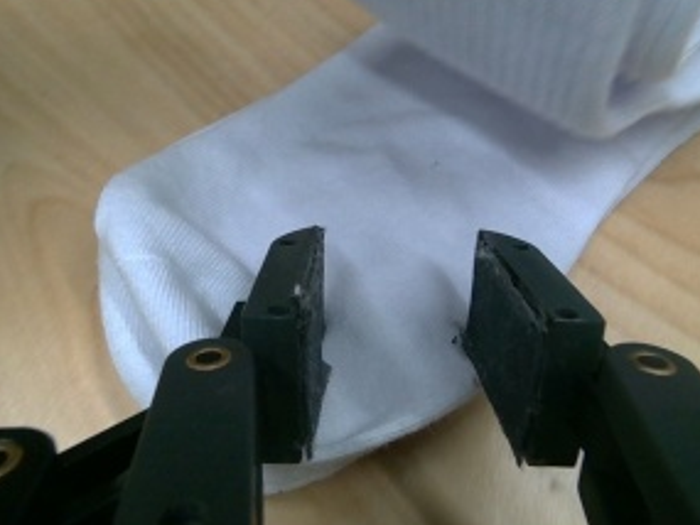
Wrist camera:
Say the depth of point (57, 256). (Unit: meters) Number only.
0.121
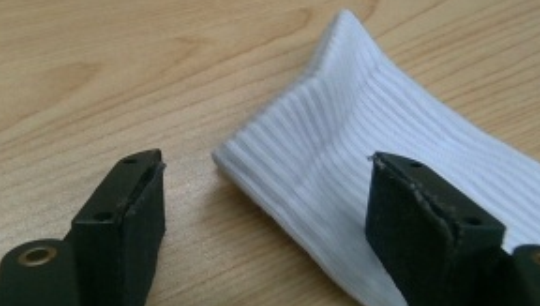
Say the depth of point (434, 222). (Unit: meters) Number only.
0.073
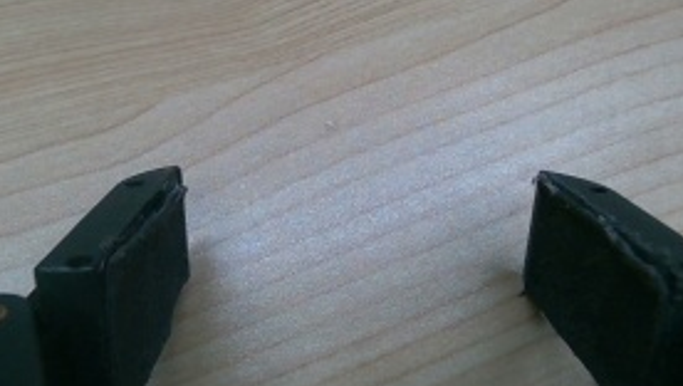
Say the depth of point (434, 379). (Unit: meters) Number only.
0.099
